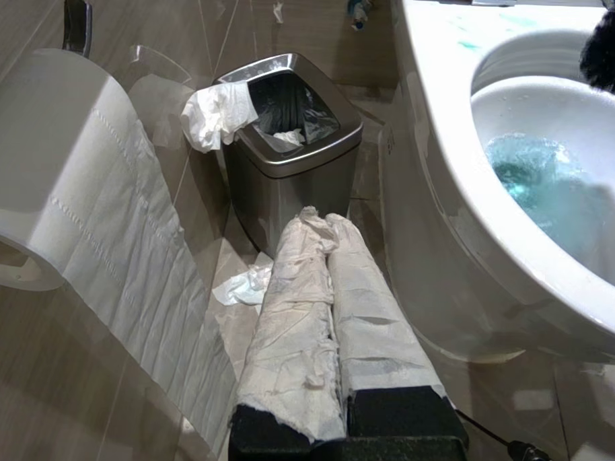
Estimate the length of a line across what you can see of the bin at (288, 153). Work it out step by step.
Real span ≈ 22.6 cm
Opposite edges: (226, 165), (361, 140)
Span in pixels = √((361 − 226)² + (165 − 140)²) = 137 px
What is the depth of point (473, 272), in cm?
46.3
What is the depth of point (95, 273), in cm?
23.9
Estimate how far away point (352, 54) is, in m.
1.094
